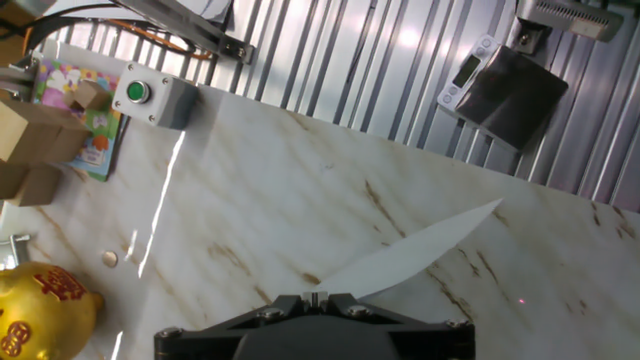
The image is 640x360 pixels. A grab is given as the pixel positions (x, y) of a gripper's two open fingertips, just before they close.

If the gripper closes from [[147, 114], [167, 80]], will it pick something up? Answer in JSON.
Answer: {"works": false, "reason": "too_narrow"}

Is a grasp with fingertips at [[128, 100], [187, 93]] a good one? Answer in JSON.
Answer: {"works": false, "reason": "finger_hits_object"}

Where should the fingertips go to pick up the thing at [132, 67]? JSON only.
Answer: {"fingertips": [[141, 123], [162, 67]]}

